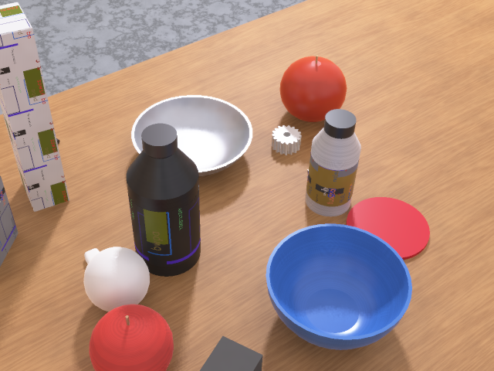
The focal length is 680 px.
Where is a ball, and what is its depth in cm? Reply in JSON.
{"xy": [116, 278], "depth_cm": 58.0}
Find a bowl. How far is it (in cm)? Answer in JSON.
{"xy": [201, 130], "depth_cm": 80.2}
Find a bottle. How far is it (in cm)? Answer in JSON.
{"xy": [164, 203], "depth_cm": 58.0}
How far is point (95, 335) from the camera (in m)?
0.54
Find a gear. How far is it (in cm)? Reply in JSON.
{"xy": [285, 140], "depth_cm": 77.4}
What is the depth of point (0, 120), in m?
0.81
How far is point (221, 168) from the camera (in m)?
0.72
